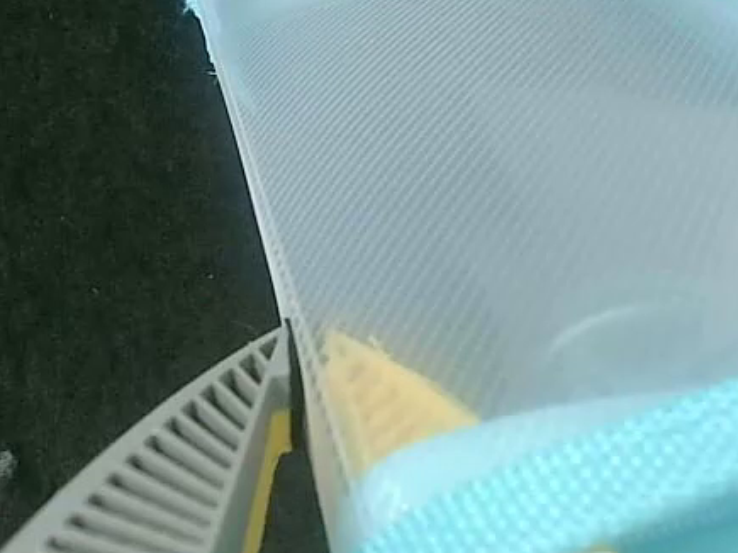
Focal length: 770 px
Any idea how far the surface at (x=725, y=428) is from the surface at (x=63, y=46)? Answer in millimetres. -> That's roughly 199 millimetres.
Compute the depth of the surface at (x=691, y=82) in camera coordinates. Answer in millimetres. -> Close to 214 millimetres.
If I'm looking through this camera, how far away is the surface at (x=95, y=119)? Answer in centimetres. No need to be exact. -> Close to 22 centimetres.
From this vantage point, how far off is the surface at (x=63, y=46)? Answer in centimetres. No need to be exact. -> About 22 centimetres.
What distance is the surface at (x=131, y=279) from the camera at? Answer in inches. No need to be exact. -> 9 inches or so.
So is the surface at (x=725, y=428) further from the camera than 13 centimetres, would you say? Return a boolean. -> false
